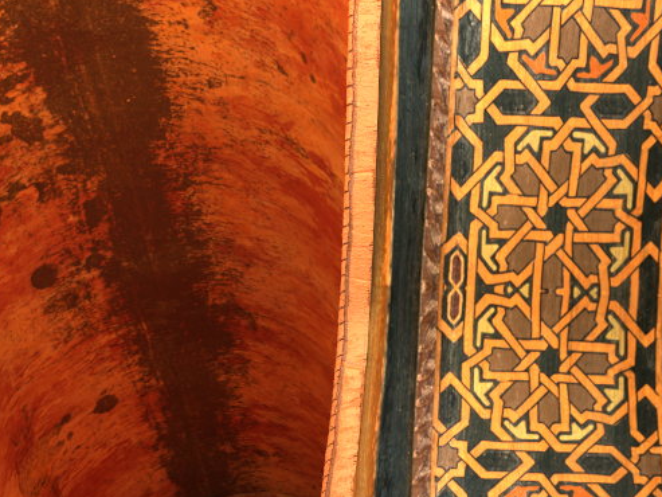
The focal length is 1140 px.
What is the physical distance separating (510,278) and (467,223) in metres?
0.22

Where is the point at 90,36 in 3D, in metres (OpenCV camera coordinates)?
(-1.03, -0.89, 5.30)

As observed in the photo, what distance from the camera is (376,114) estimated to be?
11.6 feet

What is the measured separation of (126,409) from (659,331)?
4.33 metres

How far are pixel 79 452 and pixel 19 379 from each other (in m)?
0.91

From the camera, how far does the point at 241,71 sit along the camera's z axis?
5.38m

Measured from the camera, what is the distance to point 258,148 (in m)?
5.69

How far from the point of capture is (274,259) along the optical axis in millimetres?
6274

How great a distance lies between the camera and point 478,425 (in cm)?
338

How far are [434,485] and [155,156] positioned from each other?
3.07m

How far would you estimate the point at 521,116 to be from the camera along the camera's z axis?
351cm

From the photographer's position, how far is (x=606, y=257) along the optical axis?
352 centimetres

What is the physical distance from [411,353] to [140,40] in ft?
8.08

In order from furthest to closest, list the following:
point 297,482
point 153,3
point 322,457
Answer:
1. point 297,482
2. point 322,457
3. point 153,3

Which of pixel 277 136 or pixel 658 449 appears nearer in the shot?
pixel 658 449

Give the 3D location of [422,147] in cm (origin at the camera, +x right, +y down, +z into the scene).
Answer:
(28, -31, 356)

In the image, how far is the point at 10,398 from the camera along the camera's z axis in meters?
6.19

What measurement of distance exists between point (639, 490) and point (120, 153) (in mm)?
3428

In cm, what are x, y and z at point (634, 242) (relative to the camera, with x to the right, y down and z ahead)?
(94, -2, 351)

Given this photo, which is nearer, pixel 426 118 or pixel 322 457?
pixel 426 118

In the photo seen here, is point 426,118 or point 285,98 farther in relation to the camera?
point 285,98

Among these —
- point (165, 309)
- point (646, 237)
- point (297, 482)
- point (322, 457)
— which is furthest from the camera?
point (297, 482)

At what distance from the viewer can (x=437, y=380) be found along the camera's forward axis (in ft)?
11.4
